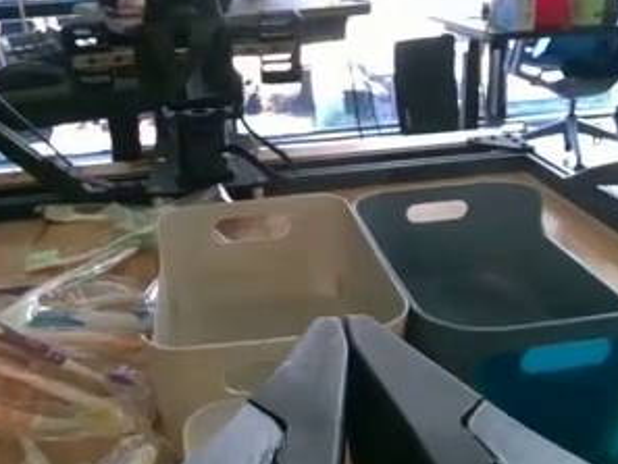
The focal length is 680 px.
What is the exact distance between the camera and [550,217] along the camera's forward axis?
646mm

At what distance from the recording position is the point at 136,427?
352 millimetres

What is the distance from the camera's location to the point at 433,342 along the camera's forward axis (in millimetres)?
336

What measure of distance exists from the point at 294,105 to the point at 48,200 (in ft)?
9.848

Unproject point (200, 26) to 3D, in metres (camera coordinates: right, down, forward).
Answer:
(-0.084, -0.159, 0.514)

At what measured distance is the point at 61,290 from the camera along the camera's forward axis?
0.506 metres

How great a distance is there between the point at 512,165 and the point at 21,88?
0.717m

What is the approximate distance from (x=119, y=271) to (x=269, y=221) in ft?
0.493

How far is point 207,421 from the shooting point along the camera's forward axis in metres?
0.294

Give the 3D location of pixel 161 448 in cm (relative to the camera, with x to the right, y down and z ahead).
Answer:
(-7.2, 10.5, 32.6)

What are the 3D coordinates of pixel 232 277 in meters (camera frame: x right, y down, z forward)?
(-0.058, 0.034, 0.507)

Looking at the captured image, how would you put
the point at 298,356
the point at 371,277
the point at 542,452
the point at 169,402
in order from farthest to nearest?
the point at 371,277, the point at 169,402, the point at 298,356, the point at 542,452

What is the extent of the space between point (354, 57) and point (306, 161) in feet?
9.612

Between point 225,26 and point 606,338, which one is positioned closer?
point 606,338

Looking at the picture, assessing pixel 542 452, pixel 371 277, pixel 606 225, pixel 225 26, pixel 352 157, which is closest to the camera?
pixel 542 452

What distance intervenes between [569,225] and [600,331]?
0.316 m

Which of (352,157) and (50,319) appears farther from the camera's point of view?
(352,157)

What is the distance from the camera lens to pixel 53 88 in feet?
3.322

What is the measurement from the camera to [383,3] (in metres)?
3.533

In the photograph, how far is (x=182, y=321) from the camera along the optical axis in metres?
0.487

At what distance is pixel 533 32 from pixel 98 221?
1.906m

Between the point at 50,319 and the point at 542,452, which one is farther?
the point at 50,319

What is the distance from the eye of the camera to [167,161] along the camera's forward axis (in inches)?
29.95
